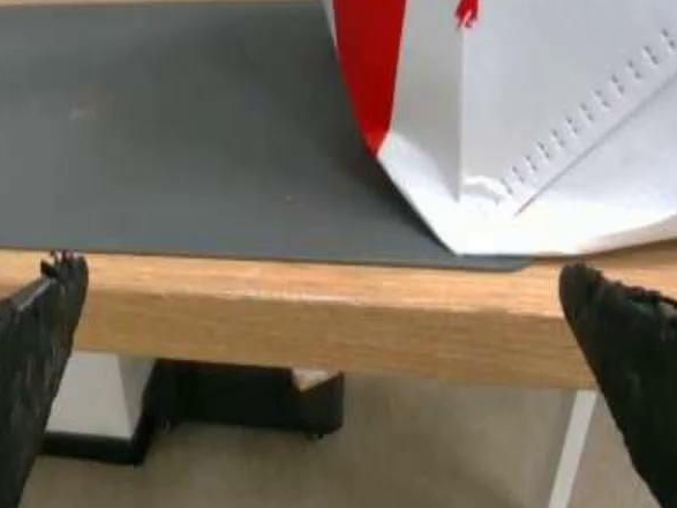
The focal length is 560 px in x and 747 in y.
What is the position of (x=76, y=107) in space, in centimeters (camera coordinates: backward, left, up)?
(-33.0, 16.2, 6.8)

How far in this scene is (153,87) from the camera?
13.93 inches

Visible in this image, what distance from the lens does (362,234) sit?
21.9 cm

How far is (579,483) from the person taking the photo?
119.5cm

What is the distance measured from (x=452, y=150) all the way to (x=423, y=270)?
0.040 m

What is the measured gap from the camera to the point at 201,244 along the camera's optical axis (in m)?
0.214

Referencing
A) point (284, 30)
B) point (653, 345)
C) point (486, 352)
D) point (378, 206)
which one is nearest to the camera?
point (653, 345)

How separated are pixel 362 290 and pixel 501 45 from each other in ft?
0.273

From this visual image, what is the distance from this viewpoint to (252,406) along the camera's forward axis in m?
1.250

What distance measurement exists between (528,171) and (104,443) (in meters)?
1.154

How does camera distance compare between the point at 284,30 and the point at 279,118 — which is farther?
the point at 284,30

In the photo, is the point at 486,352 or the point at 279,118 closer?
the point at 486,352

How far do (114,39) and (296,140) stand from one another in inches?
9.66

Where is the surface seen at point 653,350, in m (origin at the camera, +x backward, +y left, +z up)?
(-0.103, -0.054, -0.013)

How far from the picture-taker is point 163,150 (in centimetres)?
27.9

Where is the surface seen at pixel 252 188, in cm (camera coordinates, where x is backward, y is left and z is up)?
(-24.8, 3.9, 2.2)

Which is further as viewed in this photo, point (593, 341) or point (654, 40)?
point (654, 40)

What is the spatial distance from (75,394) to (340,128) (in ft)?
3.460

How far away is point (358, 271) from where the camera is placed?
0.202 meters

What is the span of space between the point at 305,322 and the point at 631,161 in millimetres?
130

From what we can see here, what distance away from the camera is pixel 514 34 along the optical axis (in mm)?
207

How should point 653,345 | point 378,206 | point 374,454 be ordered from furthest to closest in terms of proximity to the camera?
point 374,454
point 378,206
point 653,345

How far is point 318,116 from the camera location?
1.021ft
